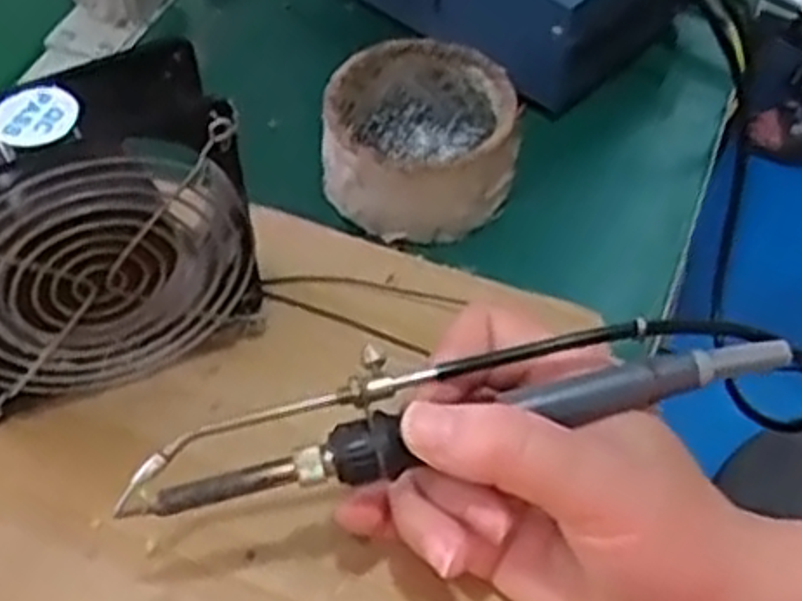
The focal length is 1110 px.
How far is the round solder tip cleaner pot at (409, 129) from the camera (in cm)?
50.4
